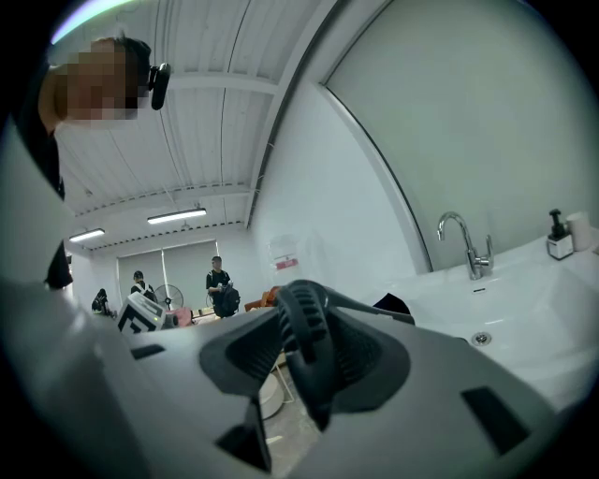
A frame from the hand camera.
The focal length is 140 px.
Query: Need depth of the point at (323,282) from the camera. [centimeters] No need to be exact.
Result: 123 centimeters
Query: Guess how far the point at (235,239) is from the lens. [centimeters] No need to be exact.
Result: 413 centimeters
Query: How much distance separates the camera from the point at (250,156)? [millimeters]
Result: 2110 millimeters
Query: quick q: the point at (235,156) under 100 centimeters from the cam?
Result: no
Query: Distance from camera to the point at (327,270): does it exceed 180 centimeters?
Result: no
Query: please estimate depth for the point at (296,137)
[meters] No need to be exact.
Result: 1.29 meters
